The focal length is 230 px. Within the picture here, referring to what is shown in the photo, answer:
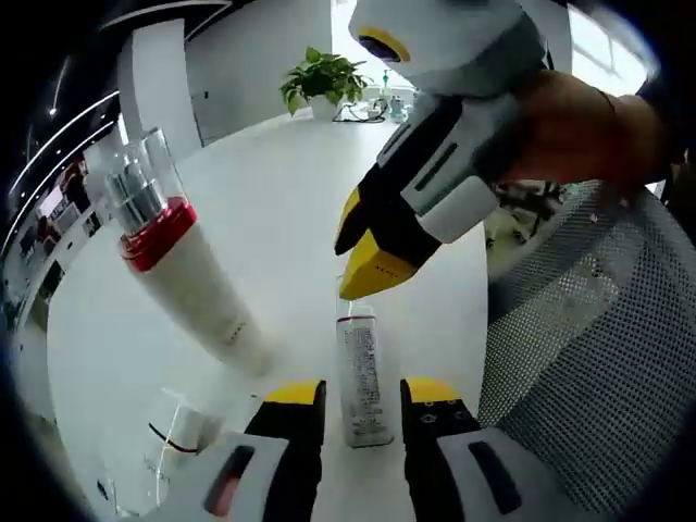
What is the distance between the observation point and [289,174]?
39.3cm

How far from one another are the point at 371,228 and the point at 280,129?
0.930 metres

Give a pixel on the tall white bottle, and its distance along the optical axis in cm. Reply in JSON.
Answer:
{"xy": [191, 273], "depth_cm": 8.1}

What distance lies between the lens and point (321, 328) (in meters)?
0.178

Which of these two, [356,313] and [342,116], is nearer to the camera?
[356,313]

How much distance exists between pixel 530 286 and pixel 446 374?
0.112 meters

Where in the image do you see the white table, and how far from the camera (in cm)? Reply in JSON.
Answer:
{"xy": [271, 196], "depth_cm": 33.6}

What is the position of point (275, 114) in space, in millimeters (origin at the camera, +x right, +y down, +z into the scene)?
(-959, -1842, 2041)

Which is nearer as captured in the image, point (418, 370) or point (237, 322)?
point (237, 322)

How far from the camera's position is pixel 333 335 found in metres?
0.174

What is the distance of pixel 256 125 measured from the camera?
99.5cm

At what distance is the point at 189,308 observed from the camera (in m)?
0.084

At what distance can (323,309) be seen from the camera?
19.1 centimetres

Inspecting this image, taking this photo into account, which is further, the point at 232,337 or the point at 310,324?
the point at 310,324

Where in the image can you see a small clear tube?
(364, 378)

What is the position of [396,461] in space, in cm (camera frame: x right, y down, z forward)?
(2.3, 11.8, 10.8)

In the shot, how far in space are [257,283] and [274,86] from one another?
274.6 cm

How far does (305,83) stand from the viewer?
69.7 centimetres

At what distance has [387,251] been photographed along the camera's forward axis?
0.328 feet
